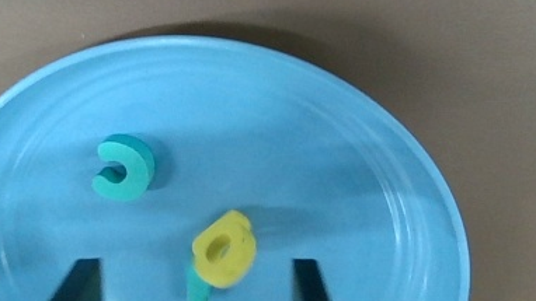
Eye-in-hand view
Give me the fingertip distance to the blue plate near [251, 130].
Around 2.2 inches, I'd say.
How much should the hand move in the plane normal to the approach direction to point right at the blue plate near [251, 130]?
It's 0.7 inches to the right and 1.6 inches up in the gripper's frame.
